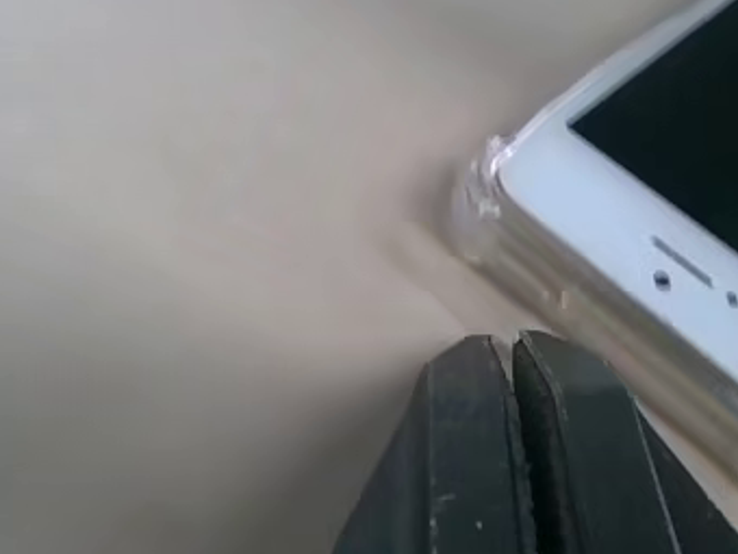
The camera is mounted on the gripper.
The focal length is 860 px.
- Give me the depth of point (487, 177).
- 11.1 cm
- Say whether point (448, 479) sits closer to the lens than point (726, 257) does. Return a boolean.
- True
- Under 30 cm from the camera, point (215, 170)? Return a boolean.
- True
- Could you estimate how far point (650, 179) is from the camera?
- 11.3 cm
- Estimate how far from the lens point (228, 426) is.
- 10.2 cm
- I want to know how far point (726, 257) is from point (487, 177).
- 3.2 cm
